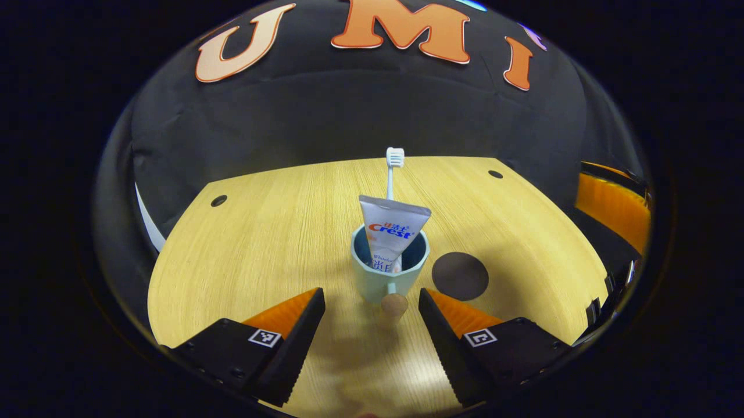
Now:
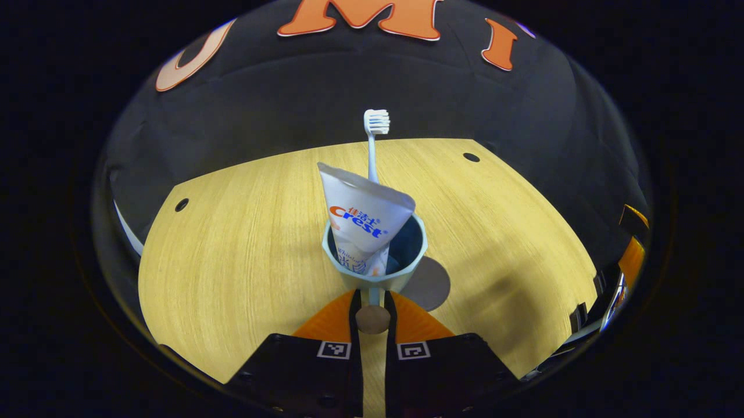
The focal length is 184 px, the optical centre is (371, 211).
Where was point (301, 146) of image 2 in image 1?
[345, 156]
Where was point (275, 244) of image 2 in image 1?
[329, 240]
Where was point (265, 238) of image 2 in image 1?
[318, 235]
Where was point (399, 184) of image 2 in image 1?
[438, 195]
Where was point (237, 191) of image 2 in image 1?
[282, 192]
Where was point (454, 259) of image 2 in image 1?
[488, 257]
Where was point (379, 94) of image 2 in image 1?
[418, 114]
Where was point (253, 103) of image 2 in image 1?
[303, 111]
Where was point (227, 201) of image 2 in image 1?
[272, 200]
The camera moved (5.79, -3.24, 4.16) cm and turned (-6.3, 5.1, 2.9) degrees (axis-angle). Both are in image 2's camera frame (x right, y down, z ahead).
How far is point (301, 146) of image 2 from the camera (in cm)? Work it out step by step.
Same point in image 1: (345, 156)
Lens distortion: too large to triangulate
Estimated depth ≈ 46.1 cm
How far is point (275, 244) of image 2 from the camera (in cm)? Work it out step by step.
Same point in image 1: (329, 240)
Lens distortion: too large to triangulate
Estimated depth ≈ 26.8 cm
